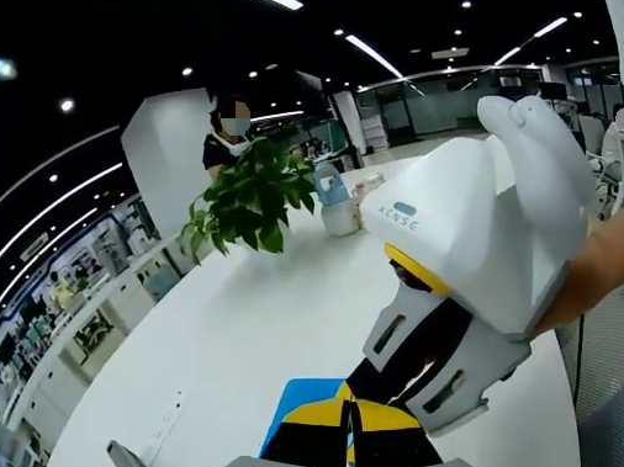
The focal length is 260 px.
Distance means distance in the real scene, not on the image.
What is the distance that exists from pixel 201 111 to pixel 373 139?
12.197ft

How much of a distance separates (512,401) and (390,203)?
0.897ft

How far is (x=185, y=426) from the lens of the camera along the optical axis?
30.2 centimetres

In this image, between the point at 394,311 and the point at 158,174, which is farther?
the point at 158,174

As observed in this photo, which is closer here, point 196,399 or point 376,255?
point 196,399

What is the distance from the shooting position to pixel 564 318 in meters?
0.073

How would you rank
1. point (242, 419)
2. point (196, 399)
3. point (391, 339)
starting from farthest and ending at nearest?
point (196, 399)
point (242, 419)
point (391, 339)

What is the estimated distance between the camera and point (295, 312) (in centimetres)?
48.3

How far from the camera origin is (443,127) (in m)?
4.844

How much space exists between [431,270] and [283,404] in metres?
0.262

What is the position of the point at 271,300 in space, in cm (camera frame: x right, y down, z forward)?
(-9.2, 14.6, 55.9)

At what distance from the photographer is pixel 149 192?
2753 millimetres

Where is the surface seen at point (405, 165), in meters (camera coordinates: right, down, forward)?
(0.474, -0.367, 1.264)

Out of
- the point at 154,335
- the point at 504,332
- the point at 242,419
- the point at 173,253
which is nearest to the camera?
the point at 504,332

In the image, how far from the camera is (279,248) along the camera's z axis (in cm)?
61.0

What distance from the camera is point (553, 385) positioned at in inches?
5.90

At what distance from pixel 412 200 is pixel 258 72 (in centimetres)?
447.9

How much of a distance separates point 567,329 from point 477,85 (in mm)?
6094

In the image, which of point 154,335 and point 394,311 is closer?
point 394,311

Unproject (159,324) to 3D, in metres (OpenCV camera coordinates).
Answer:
(-0.500, 0.266, 0.689)

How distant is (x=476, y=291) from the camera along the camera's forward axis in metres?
0.059

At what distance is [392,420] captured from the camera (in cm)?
7.3

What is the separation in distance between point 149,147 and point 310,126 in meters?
3.520
